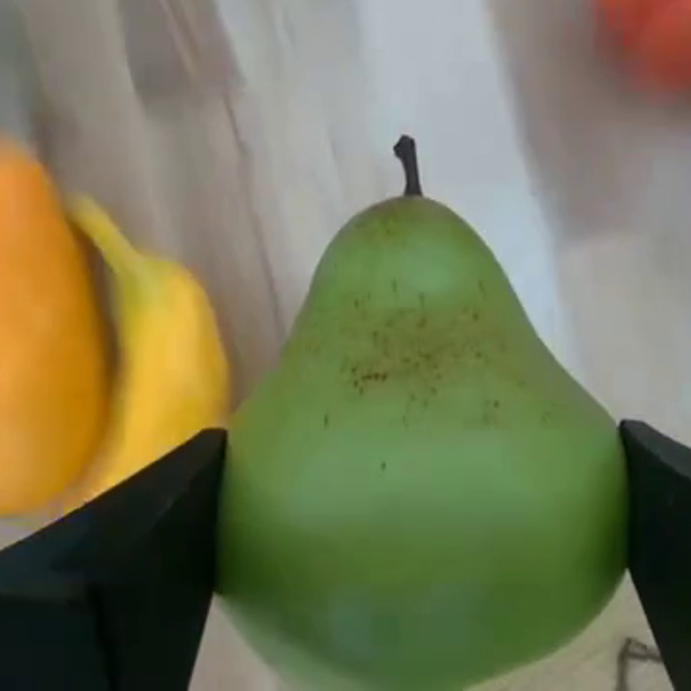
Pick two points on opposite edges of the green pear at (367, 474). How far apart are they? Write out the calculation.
Real size ≈ 6.0 cm
Opposite edges: (218, 582), (544, 347)
Size in pixels = √((544 - 218)² + (582 - 347)²) = 402 px
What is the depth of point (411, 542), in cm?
8.0
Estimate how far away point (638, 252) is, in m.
0.224
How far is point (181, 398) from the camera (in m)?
0.199
